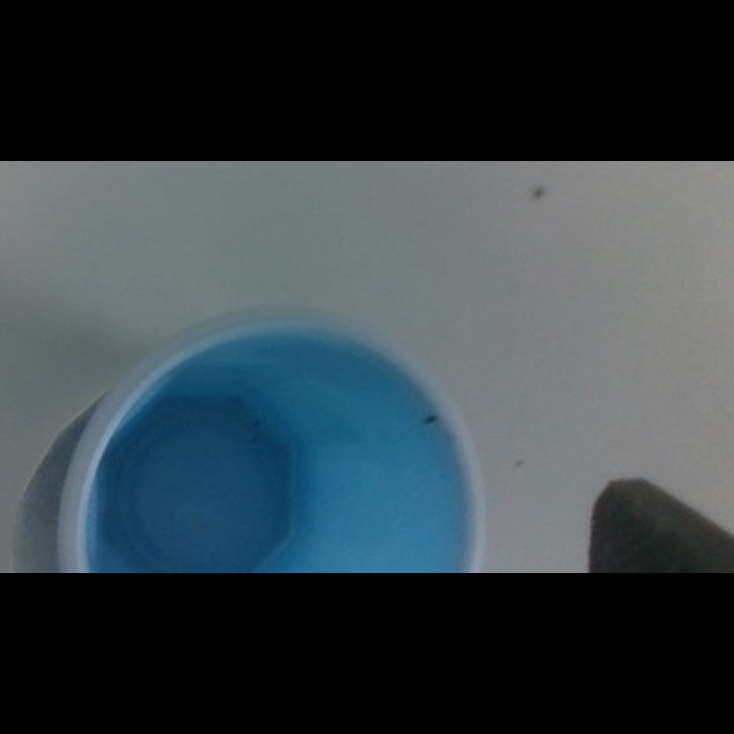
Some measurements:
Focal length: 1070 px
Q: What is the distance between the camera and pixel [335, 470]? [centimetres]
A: approx. 24.7 cm
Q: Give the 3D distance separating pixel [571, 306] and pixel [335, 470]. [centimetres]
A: approx. 8.3 cm
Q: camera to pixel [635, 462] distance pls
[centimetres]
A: approx. 28.8 cm
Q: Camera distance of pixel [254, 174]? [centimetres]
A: approx. 26.5 cm
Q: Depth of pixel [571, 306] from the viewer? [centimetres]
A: approx. 28.7 cm
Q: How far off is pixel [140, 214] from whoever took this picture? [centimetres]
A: approx. 25.5 cm
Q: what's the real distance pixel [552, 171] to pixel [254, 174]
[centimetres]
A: approx. 8.1 cm
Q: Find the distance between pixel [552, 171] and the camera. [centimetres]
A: approx. 29.0 cm
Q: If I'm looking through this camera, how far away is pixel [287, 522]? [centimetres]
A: approx. 25.0 cm
